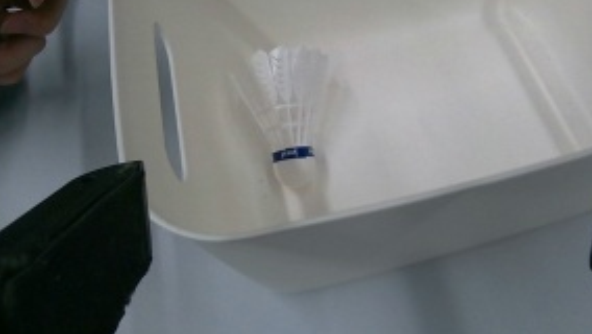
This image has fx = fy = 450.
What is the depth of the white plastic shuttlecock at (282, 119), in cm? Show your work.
Real span: about 8.5 cm
Edge pixels: (282, 49), (282, 182)
Span in pixels = 182 - 49 = 133 px
Distance from the camera = focal length * real span / span in pixels = 450 * 8.5 / 133 = 28.8 cm
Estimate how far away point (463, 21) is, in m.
0.337
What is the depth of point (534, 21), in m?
0.323
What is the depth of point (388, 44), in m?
0.334
